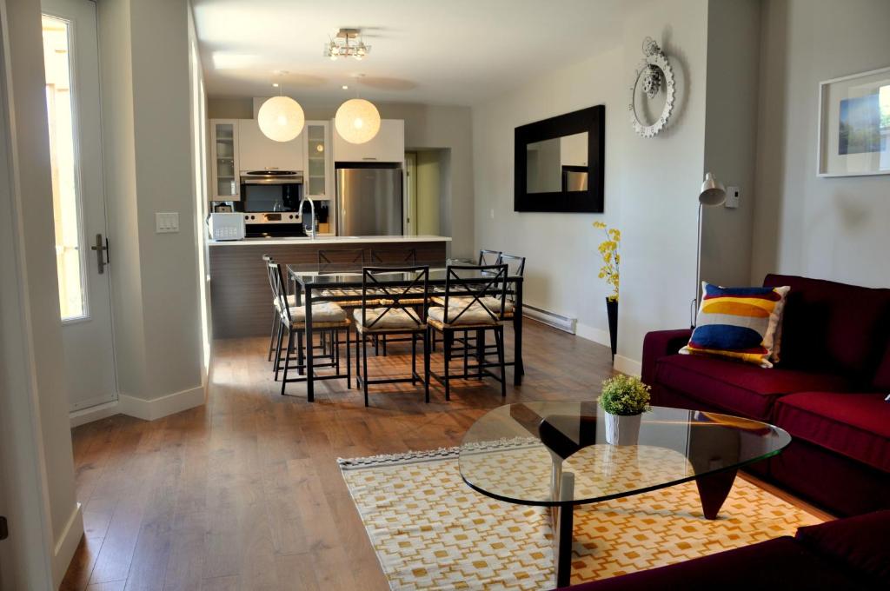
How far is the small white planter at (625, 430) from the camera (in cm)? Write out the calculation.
Edge pixels: (604, 423), (641, 423)
Real span ≈ 12.6 cm
Apparent span = 641 - 604 = 37 px
Focal length ≈ 720 px
Distance from the camera = focal length × real span / apparent span = 720 × 12.6 / 37 = 245.2 cm
